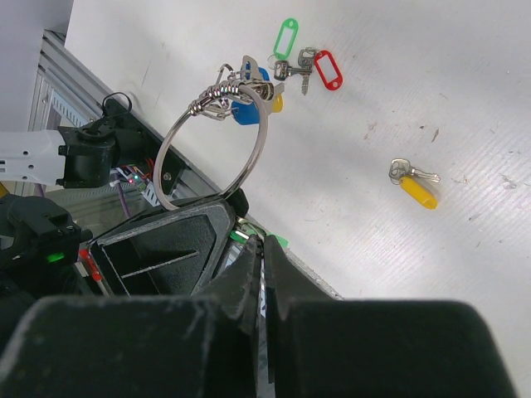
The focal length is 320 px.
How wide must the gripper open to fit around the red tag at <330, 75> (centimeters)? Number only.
2.2
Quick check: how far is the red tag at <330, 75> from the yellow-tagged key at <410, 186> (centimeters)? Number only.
15.9
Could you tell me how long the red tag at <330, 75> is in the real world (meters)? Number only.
0.047
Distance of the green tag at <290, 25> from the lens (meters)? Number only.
0.391
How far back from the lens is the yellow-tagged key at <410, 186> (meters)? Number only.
0.361
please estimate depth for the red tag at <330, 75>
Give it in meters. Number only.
0.382
